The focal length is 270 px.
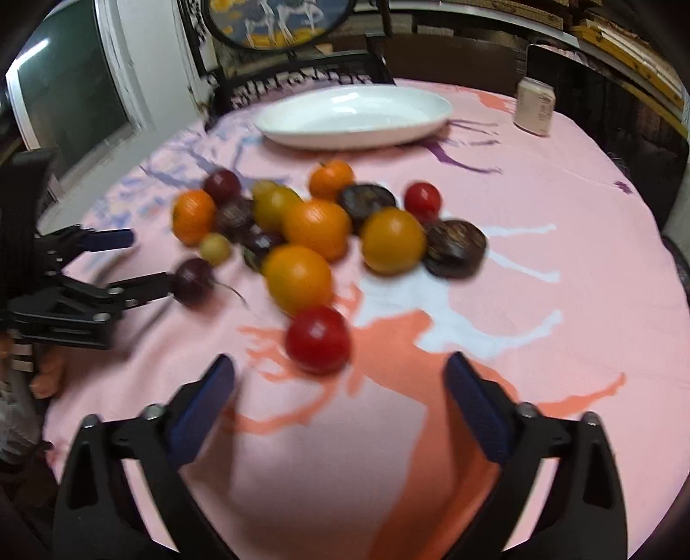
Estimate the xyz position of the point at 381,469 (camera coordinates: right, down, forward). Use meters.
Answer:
(0.017, 0.081, 0.093)

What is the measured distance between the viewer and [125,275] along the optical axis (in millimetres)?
193

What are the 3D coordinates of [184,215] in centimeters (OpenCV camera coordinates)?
(-12.4, -5.2, 17.9)

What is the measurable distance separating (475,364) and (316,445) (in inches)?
3.36

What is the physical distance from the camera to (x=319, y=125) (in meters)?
0.317

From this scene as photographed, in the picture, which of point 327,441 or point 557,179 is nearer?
point 327,441

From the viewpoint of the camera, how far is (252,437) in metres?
0.105

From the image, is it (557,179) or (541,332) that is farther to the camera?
(557,179)

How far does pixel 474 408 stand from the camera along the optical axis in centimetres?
8.0

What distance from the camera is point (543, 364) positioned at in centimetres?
10.7

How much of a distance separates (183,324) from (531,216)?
10.71 inches

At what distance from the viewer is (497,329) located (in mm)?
125

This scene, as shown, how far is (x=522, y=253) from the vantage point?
15.3 centimetres

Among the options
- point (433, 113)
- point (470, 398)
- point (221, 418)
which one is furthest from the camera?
point (433, 113)

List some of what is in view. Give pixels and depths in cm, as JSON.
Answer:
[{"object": "small can", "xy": [535, 110], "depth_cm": 25.4}]

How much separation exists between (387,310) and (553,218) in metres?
0.173

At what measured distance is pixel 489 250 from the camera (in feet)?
0.521

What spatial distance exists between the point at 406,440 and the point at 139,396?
156mm
